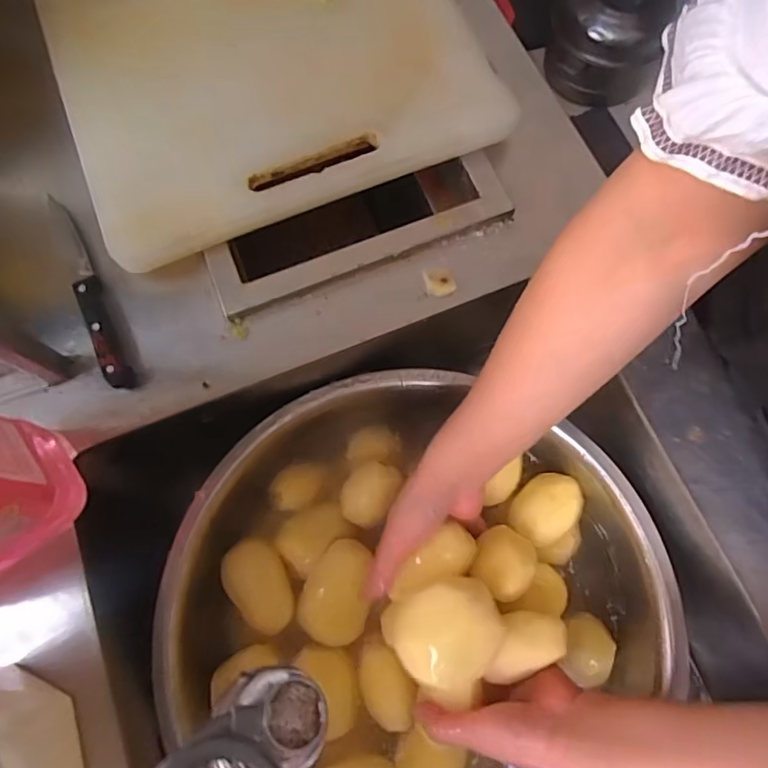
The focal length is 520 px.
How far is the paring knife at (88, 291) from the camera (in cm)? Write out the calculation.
Opposite edges: (51, 195), (125, 389)
True span across the line of sight ≈ 16.1 cm
Span in the image = √((125 - 51)² + (389 - 195)²) = 208 px
Distance from the camera = focal length × true span / span in the image = 520 × 16.1 / 208 = 40.2 cm
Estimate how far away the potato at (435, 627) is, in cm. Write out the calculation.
Opposite edges: (398, 658), (496, 606)
True span across the line of sight ≈ 8.1 cm
Span in the image = √((496 - 398)² + (658 - 606)²) = 111 px
Distance from the camera = focal length × true span / span in the image = 520 × 8.1 / 111 = 37.9 cm
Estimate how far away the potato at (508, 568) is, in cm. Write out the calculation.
Opposite edges: (479, 536), (529, 587)
True span across the line of sight ≈ 5.7 cm
Span in the image = √((529 - 479)² + (587 - 536)²) = 71 px
Distance from the camera = focal length × true span / span in the image = 520 × 5.7 / 71 = 41.7 cm
